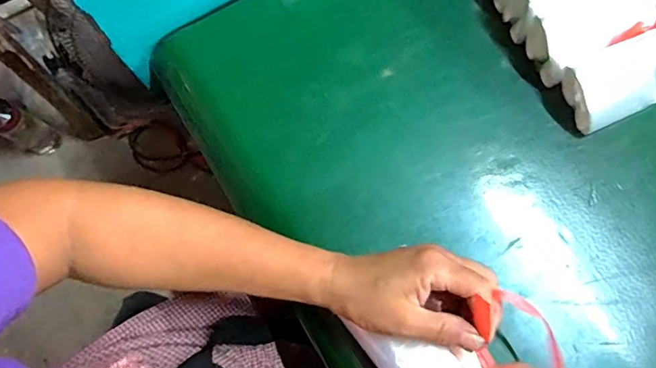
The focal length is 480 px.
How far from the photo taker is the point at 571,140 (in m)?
0.419

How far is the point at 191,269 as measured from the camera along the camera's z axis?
1.117 ft

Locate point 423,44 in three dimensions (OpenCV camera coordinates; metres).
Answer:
(0.095, -0.138, 0.461)

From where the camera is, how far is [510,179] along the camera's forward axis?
0.416 meters

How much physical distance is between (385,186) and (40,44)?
1187 mm

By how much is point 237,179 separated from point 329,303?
6.06 inches

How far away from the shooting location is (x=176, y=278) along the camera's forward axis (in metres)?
0.342

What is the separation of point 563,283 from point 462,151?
141 millimetres

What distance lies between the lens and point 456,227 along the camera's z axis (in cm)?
40.5

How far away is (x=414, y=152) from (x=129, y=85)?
2.845 feet

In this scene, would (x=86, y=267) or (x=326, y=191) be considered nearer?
(x=86, y=267)

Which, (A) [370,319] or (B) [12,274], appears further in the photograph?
(A) [370,319]

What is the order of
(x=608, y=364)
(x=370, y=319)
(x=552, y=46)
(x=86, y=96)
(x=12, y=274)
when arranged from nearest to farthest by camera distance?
(x=12, y=274), (x=370, y=319), (x=608, y=364), (x=552, y=46), (x=86, y=96)

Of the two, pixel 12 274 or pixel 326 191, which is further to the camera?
pixel 326 191

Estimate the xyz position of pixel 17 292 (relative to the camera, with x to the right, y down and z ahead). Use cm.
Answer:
(-16.7, 5.8, 28.0)

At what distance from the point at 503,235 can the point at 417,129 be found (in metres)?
0.122

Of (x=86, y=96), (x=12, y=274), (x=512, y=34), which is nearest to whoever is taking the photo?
(x=12, y=274)

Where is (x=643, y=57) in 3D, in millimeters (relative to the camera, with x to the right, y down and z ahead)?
(279, -112, 392)

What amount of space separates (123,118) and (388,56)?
2.799 feet

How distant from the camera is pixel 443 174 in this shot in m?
0.422

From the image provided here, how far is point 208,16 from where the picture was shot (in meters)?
0.485

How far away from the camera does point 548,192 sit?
1.344 ft

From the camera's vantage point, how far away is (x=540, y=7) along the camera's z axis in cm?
40.2
